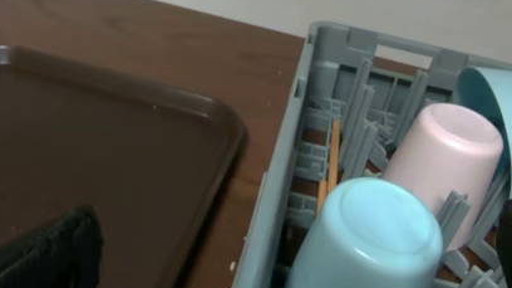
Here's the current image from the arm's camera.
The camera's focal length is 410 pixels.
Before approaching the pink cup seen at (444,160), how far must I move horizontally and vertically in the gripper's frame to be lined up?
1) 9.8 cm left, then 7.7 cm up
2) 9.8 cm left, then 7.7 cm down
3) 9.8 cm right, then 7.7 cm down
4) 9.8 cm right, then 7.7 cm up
3
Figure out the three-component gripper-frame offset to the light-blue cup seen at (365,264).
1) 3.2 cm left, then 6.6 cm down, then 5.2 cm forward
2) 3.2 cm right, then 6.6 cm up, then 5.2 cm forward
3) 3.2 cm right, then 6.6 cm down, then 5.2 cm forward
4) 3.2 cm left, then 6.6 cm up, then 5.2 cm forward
3
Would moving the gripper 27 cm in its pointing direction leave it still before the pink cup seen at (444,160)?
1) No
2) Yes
1
